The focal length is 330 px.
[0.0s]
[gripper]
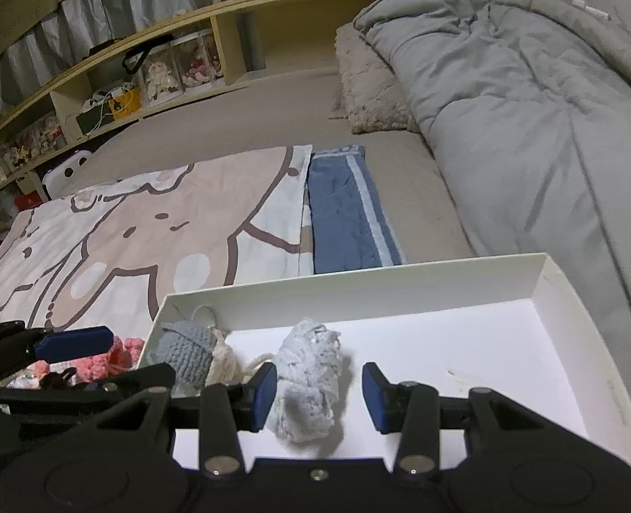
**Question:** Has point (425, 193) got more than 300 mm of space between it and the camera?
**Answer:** yes

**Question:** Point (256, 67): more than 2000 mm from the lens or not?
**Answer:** no

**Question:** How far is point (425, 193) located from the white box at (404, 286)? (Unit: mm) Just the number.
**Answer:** 225

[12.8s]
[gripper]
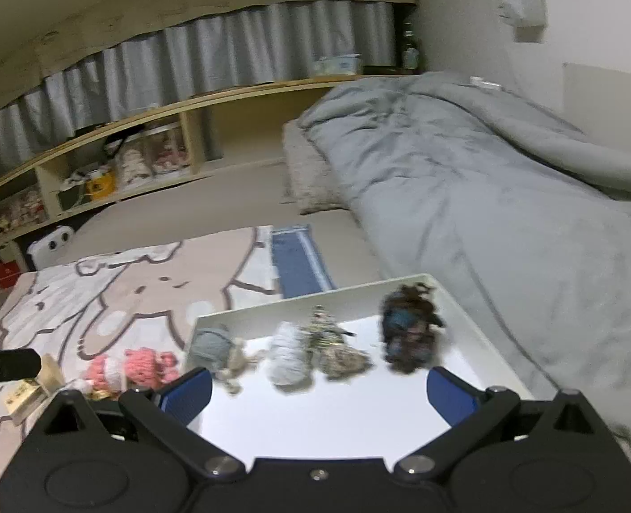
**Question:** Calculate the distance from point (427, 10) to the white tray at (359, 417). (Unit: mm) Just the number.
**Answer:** 1580

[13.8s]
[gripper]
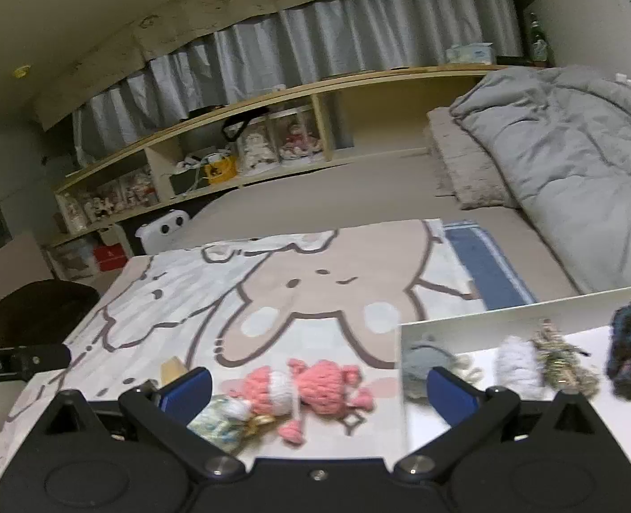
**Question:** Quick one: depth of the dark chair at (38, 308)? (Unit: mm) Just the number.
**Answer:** 897

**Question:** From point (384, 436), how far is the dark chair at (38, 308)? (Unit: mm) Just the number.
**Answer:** 1258

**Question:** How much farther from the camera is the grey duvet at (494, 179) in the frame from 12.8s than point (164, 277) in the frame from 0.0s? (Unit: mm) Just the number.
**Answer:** 125

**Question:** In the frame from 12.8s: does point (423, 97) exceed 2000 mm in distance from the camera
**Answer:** no

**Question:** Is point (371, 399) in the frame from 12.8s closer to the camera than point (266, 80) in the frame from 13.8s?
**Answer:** yes

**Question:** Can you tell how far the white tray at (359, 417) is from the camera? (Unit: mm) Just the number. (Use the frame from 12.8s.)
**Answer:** 300

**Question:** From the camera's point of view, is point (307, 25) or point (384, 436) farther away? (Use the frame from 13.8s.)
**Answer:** point (307, 25)

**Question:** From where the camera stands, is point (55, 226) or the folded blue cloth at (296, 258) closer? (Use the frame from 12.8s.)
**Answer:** folded blue cloth at (296, 258)

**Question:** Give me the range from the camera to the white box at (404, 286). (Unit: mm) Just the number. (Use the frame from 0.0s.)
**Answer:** 242

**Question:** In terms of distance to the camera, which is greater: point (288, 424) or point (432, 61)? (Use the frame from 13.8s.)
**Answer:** point (432, 61)

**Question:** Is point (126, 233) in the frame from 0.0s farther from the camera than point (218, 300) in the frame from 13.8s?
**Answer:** no

